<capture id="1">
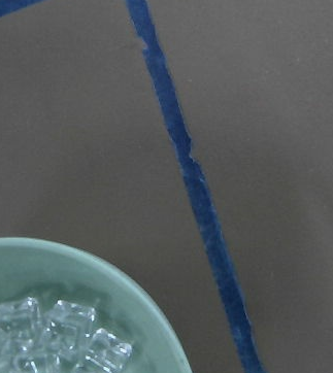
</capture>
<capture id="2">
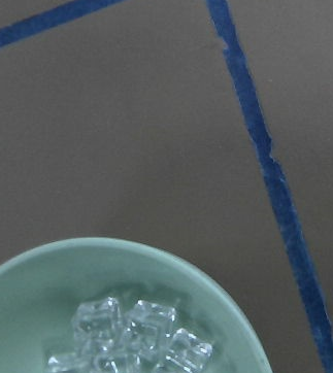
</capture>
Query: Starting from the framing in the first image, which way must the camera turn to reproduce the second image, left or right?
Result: Left
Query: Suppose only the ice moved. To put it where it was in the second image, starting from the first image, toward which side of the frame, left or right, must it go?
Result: Right
